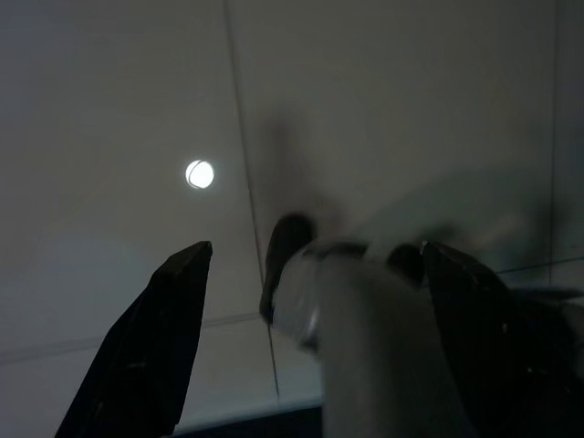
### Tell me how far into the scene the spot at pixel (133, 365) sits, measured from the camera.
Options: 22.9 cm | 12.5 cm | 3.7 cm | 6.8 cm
6.8 cm

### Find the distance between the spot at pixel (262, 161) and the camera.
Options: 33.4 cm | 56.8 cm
56.8 cm

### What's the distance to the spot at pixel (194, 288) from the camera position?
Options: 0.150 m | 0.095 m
0.095 m

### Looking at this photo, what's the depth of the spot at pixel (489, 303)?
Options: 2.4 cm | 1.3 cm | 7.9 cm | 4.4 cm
7.9 cm

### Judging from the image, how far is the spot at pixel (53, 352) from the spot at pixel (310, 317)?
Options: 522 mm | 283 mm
522 mm

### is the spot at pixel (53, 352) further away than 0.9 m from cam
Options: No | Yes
No

